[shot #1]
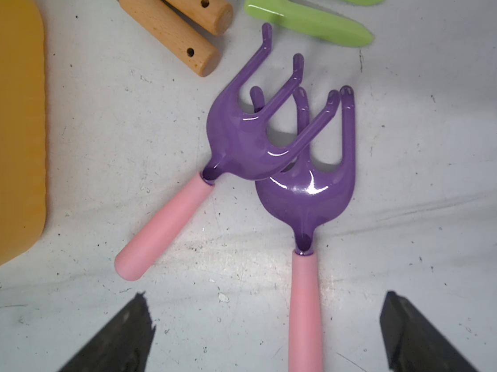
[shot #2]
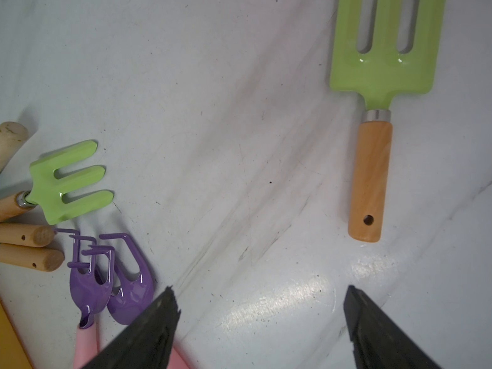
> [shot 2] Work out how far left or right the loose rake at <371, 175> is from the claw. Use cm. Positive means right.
7.5
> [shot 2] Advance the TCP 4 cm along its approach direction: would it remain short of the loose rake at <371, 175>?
yep
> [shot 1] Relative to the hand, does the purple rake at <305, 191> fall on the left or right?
right
